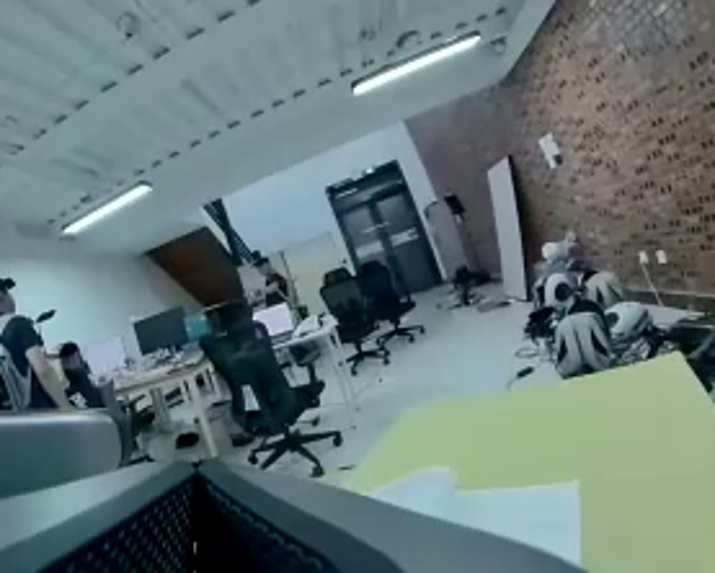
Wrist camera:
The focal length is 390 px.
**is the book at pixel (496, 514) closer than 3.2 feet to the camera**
Yes

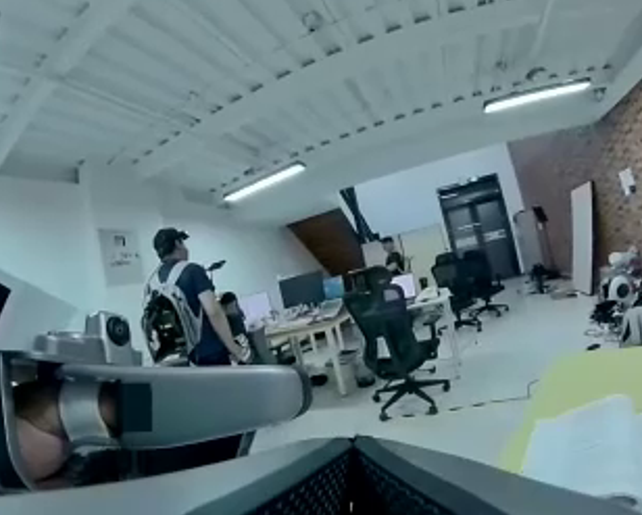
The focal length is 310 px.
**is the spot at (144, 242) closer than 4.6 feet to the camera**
No

